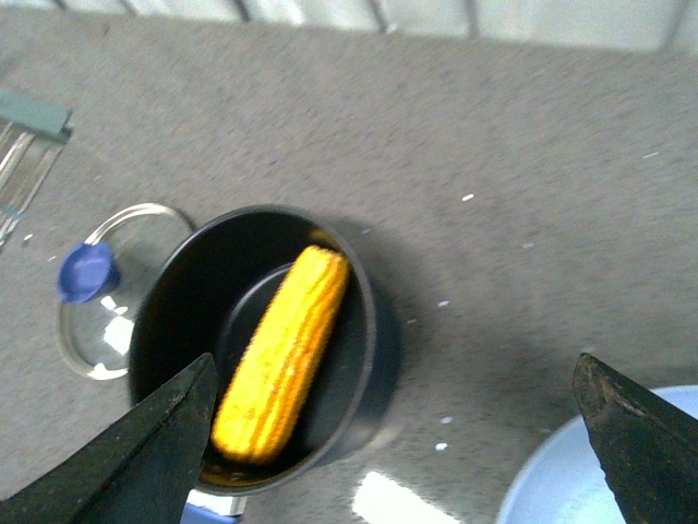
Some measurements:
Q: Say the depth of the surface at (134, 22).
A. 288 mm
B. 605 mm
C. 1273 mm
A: B. 605 mm
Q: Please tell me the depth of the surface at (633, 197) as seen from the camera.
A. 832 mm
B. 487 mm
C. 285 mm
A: C. 285 mm
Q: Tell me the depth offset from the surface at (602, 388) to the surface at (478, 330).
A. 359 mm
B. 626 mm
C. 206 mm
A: C. 206 mm
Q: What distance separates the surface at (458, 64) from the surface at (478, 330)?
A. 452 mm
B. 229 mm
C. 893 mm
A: B. 229 mm
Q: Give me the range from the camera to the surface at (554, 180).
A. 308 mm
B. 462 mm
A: A. 308 mm
